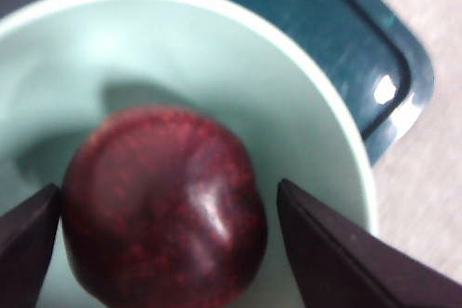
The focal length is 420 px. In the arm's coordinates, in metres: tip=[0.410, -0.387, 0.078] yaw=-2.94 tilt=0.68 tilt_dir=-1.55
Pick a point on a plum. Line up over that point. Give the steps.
Plum: pixel (163, 214)
Spot straight below the gripper: (173, 193)
Offset right in the picture ≈ -0.007 m
Offset up in the picture ≈ -0.007 m
Picture right, in the arm's axes = (cos(yaw), sin(yaw)) = (cos(-2.94), sin(-2.94)) = (-0.980, -0.200)
Picture up, in the arm's axes = (-sin(yaw), cos(yaw)) = (0.200, -0.980)
Move = offset right · picture right + offset up · picture up = -0.007 · (-0.980, -0.200) + (-0.007) · (0.200, -0.980) = (0.005, 0.008) m
Goal = tip + move = (0.410, -0.387) + (0.005, 0.008) = (0.415, -0.379) m
Length of the move = √(0.005² + 0.008²) = 0.009 m
Lined up before moving (within 0.02 m)? 0.009 < 0.02, so yes
